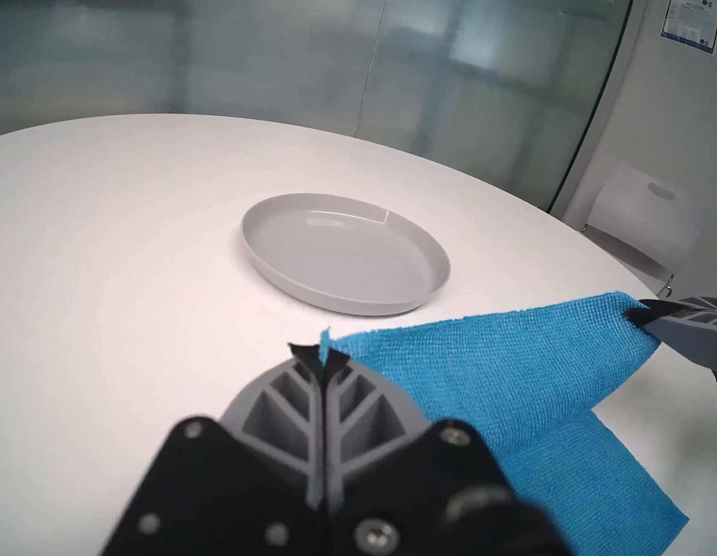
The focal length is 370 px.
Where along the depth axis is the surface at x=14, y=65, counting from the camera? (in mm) 496 mm from the camera.
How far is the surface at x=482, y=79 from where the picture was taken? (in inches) I'd say 44.3 in.
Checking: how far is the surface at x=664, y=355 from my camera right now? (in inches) Estimated at 13.0 in.
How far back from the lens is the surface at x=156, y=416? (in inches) Roughly 6.4 in.
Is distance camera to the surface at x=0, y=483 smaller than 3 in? no
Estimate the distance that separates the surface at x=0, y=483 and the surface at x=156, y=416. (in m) Around 0.073 m.
